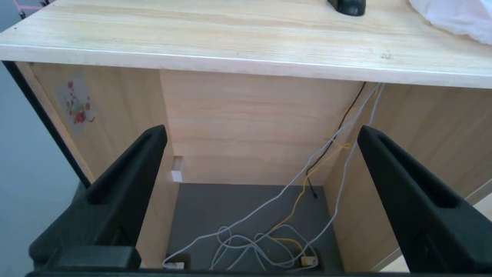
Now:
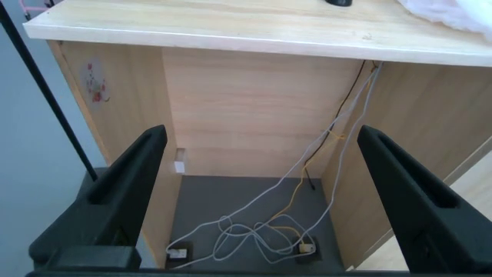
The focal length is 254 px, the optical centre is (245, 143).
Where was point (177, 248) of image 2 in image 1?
[174, 261]
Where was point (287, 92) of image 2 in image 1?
[290, 100]
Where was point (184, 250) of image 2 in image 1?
[182, 263]
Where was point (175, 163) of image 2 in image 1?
[172, 172]
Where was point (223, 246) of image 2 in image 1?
[222, 259]
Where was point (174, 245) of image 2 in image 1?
[170, 259]
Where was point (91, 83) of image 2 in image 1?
[73, 103]
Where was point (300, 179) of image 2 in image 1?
[302, 188]
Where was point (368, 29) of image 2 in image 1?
[385, 45]
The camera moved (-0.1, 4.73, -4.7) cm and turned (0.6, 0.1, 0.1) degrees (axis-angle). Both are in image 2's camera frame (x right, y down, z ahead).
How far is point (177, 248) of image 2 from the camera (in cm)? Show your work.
Match in image 1: (174, 261)
Lens distortion: small
With the camera's turn undone = (174, 261) rotated by (-0.6, -0.1, -0.1) degrees = (173, 264)
Shift in y = 264 - 248 = 16 px
Pixels from centre = 264 - 143 = 121 px
Depth = (focal length × move down - pixels from centre × move ahead) / shift = (254 × 4.73 - 121 × (-4.7)) / 16 = (1201.42 - (-568.7)) / 16 = 1770.12 / 16 = 110.6 cm
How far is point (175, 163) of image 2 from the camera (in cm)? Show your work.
Match in image 1: (172, 172)
Lens distortion: small
With the camera's turn undone = (172, 172) rotated by (-0.6, -0.1, -0.1) degrees = (171, 175)
Shift in y = 175 - 163 = 12 px
Pixels from centre = 175 - 143 = 32 px
Depth = (focal length × move down - pixels from centre × move ahead) / shift = (254 × 4.73 - 32 × (-4.7)) / 12 = (1201.42 - (-150.4)) / 12 = 1351.82 / 12 = 112.7 cm
